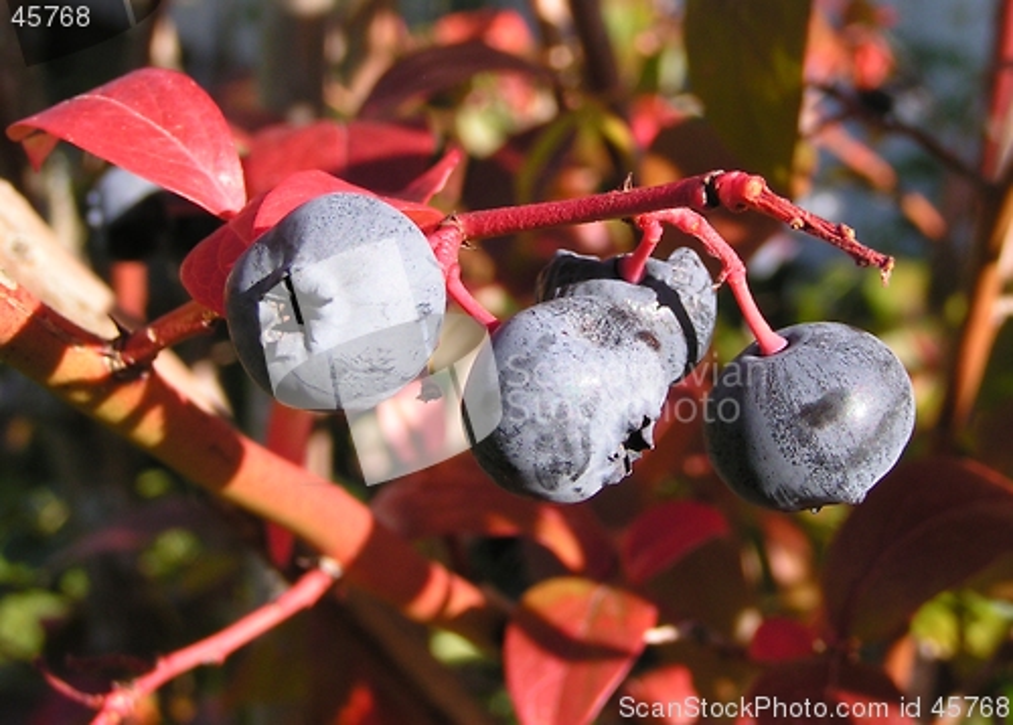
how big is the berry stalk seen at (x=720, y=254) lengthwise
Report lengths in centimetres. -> 1.1 cm
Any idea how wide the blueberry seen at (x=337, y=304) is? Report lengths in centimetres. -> 1.2 cm
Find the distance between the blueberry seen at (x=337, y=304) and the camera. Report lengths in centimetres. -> 8.6 cm
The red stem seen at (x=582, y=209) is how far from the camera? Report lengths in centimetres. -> 8.9 cm
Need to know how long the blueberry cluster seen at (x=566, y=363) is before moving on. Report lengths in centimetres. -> 4.2 cm
